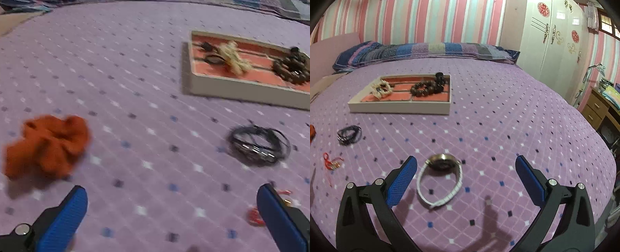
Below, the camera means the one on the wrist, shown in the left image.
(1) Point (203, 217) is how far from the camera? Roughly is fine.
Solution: 17 cm
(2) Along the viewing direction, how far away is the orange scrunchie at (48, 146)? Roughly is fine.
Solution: 16 cm
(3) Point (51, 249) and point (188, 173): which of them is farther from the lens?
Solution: point (188, 173)
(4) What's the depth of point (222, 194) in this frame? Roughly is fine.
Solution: 19 cm
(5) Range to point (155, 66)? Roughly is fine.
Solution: 39 cm
